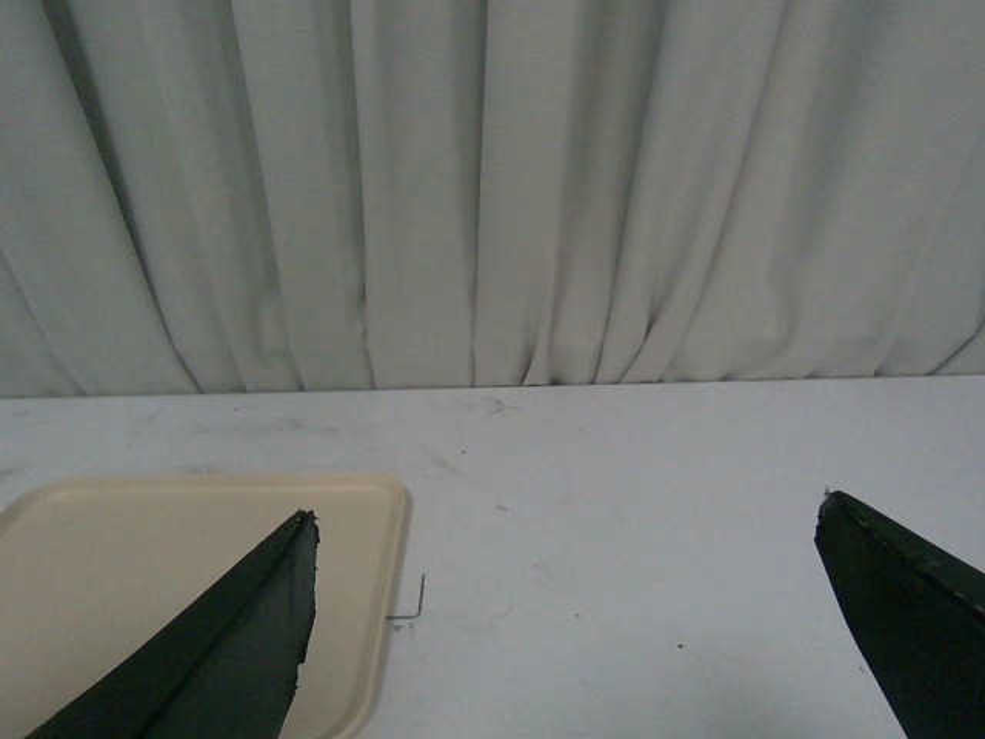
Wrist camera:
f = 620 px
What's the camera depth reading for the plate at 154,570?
About 41.9 centimeters.
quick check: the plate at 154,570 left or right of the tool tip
Left.
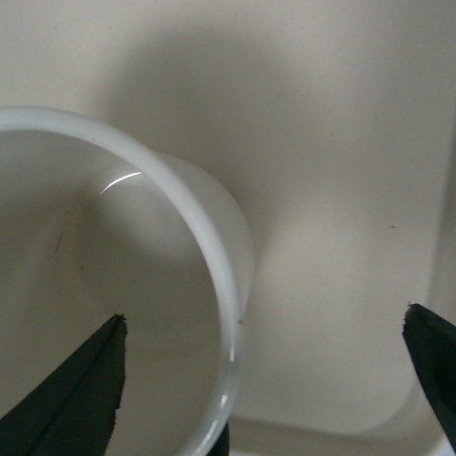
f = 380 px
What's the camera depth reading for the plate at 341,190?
About 15.4 centimeters.
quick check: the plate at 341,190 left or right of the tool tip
Right.
